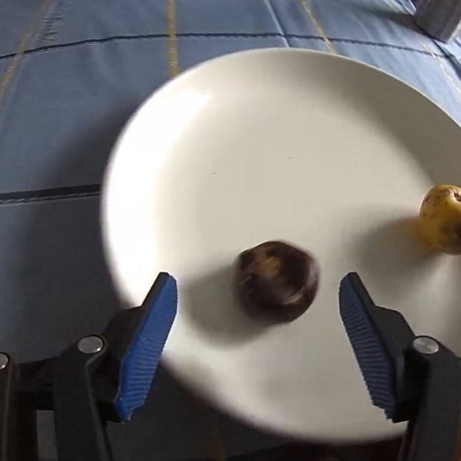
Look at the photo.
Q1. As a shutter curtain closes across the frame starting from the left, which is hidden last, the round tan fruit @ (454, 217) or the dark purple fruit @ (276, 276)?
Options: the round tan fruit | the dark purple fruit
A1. the round tan fruit

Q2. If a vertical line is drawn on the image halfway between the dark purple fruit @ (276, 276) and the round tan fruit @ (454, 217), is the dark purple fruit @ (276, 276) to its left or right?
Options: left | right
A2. left

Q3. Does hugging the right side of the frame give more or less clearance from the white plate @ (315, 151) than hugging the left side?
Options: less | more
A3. less

